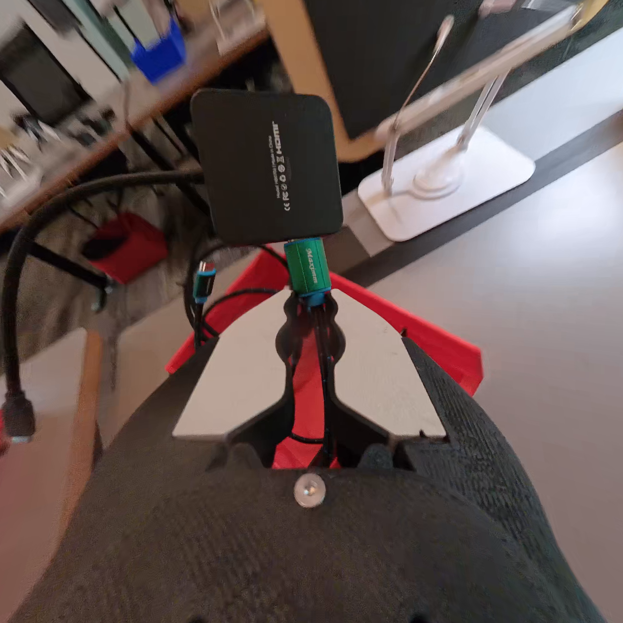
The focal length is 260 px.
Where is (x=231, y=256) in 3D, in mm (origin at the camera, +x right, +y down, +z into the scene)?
(-511, -350, 1664)

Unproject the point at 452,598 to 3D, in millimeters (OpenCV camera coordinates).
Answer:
(21, 42, 38)

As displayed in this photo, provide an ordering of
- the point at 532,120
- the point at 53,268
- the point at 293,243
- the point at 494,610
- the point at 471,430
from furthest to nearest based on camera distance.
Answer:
the point at 53,268 > the point at 532,120 > the point at 293,243 > the point at 471,430 > the point at 494,610

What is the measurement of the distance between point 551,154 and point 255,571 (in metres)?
0.563

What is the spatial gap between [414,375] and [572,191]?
0.451 metres

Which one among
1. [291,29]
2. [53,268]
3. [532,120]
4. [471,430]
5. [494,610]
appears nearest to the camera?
[494,610]

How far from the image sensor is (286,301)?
0.115 meters

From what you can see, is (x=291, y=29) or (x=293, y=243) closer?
(x=293, y=243)

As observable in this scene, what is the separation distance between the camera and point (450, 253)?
373mm

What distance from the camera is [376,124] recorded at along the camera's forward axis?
28.5 centimetres

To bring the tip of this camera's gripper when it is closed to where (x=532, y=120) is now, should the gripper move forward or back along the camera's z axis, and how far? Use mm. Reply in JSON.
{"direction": "forward", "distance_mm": 273}

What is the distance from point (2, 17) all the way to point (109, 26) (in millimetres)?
1800

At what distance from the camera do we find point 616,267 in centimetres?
29.4

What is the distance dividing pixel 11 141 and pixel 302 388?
184.8 cm

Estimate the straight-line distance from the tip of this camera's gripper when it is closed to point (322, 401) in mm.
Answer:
238

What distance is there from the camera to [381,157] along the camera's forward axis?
139.8 centimetres

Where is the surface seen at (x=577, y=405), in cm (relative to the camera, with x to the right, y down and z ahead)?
(26.1, 9.2, 25.7)

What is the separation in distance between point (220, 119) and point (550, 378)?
0.364 meters

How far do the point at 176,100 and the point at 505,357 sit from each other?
1467 millimetres

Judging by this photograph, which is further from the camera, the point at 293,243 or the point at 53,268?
the point at 53,268

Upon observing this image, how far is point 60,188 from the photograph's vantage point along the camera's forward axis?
1.272 metres

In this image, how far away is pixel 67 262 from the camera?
1.846 metres

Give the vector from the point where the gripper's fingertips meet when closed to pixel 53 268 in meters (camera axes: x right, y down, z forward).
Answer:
(-2.484, -0.404, 2.369)

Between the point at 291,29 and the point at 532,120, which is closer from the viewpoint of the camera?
the point at 291,29

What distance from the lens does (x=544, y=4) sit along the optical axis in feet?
0.826

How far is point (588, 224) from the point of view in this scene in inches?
12.74

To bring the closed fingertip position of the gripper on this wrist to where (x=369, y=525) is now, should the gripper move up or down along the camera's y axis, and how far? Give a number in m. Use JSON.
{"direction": "down", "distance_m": 0.046}
